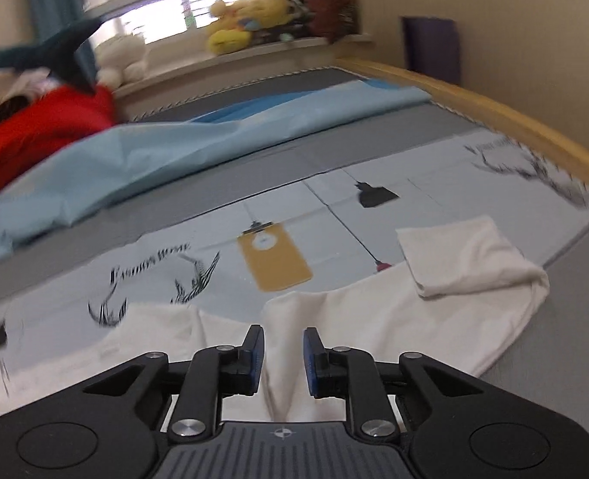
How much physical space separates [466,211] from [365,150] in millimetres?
223

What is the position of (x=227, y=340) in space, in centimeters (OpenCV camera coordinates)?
(-6.1, 9.2, 28.0)

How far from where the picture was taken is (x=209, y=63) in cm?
100.3

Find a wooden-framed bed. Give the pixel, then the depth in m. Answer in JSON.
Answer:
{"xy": [503, 112], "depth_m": 0.530}

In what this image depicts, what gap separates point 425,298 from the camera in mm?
283

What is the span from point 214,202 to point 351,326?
0.965 feet

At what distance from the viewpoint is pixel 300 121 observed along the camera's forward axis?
642 millimetres

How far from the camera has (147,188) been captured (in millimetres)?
547

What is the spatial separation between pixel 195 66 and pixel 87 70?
16.43 inches

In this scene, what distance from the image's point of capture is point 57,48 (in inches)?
21.37

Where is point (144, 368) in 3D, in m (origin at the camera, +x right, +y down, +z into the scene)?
(-0.041, 0.035, 0.076)

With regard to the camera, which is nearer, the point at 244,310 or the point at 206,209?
the point at 244,310

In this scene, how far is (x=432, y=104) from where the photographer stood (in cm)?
69.8

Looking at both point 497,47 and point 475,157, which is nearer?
point 475,157

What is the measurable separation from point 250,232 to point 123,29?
6.161ft

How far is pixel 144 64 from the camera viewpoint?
0.988 m

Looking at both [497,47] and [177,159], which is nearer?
[177,159]

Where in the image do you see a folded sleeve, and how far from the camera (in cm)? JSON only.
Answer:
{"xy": [465, 254], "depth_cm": 31.6}

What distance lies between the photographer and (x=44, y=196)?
51.8 centimetres
